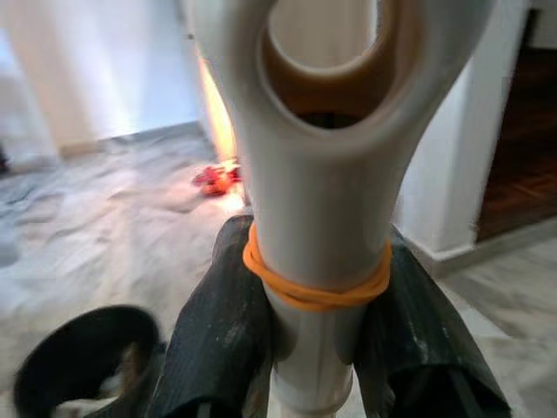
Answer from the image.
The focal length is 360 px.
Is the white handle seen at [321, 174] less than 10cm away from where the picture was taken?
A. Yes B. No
A
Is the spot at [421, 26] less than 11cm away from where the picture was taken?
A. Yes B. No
A
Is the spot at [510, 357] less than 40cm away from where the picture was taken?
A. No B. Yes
A
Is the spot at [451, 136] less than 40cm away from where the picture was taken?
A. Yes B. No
B
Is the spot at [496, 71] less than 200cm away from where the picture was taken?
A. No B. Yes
B
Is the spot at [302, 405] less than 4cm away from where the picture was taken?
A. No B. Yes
A
